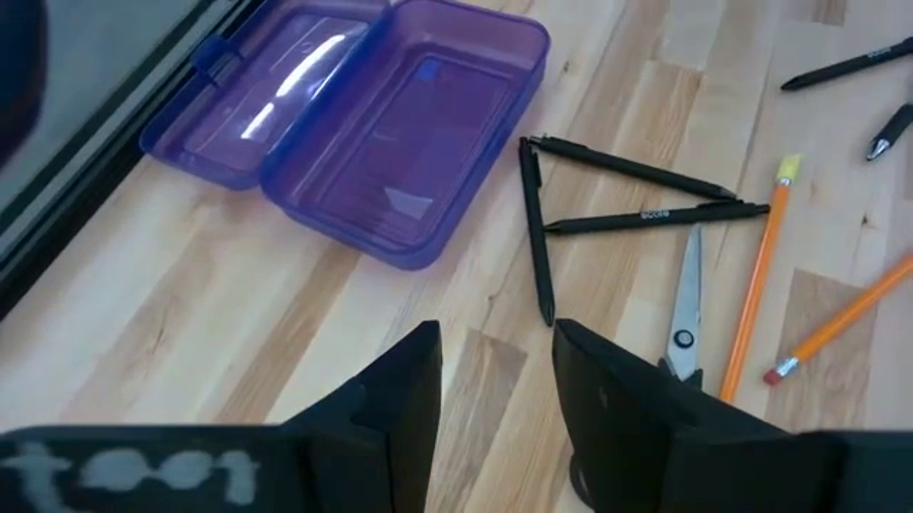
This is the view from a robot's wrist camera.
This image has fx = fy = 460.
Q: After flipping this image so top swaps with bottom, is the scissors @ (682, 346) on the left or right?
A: right
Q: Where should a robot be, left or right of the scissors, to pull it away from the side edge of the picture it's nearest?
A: left
